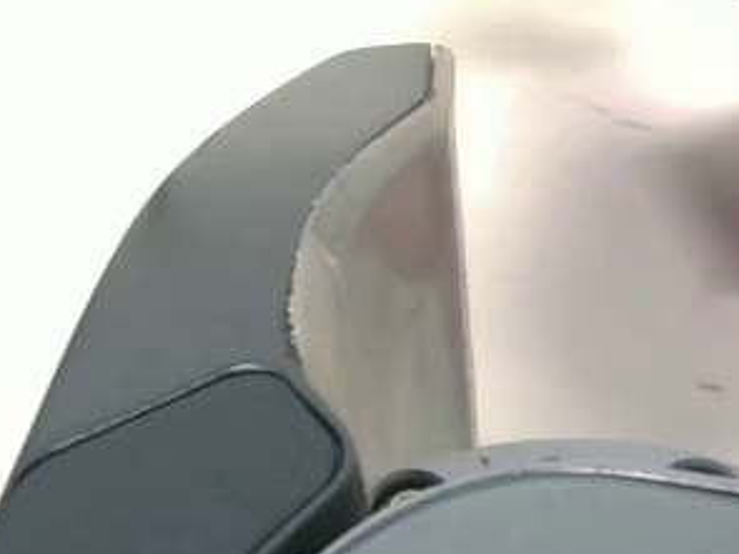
<question>Work out how far the point at (x=662, y=312) is from the camera's viewpoint. In inches, please. Leave out the unit.</question>
<answer>9.8</answer>
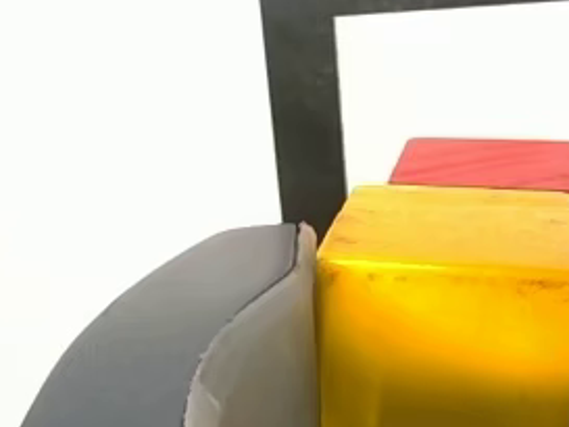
<question>Work out how far the point at (x=290, y=51) is from the camera's viewpoint. In inches, please. Leave out the unit.</question>
<answer>7.9</answer>
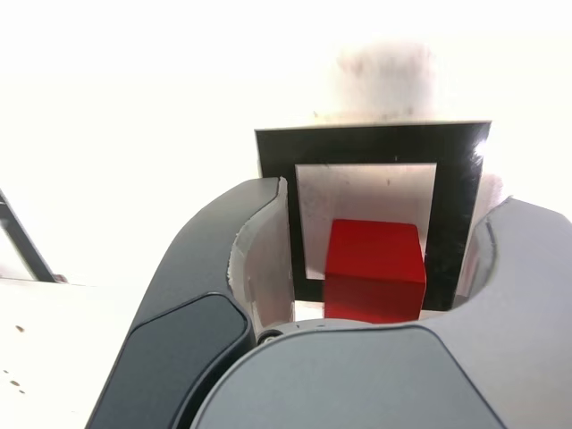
<question>Work out how far the point at (x=305, y=246) is from the camera's viewpoint. In inches, please. Leave out the unit.</question>
<answer>7.3</answer>
